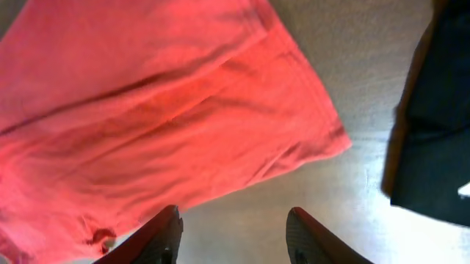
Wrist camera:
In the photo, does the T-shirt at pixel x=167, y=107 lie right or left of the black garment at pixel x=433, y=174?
Left
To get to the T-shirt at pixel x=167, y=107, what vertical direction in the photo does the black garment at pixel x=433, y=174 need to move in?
Up
